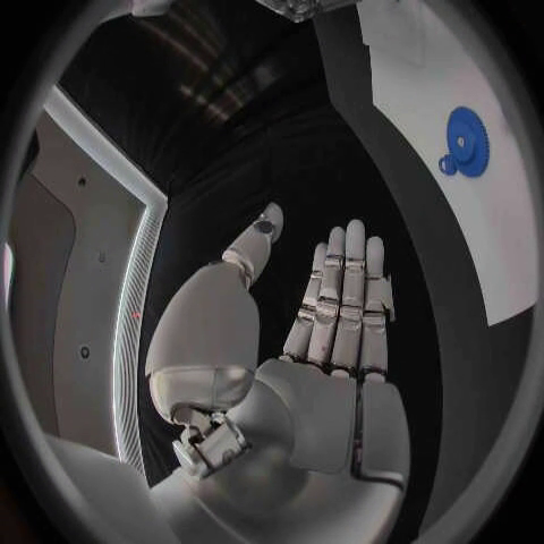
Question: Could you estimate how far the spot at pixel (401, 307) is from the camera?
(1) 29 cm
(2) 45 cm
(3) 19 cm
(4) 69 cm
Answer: (2)

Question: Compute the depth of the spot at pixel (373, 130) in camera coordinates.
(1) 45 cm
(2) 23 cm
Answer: (2)

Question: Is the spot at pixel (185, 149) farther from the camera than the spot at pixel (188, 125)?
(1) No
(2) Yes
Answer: (2)

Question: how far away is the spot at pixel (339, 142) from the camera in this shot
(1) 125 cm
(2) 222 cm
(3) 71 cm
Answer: (3)

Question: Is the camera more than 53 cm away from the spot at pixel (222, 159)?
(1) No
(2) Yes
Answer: (2)

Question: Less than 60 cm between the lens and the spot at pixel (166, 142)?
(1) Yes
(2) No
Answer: (2)

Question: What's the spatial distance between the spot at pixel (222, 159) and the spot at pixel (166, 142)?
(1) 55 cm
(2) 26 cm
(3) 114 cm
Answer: (1)

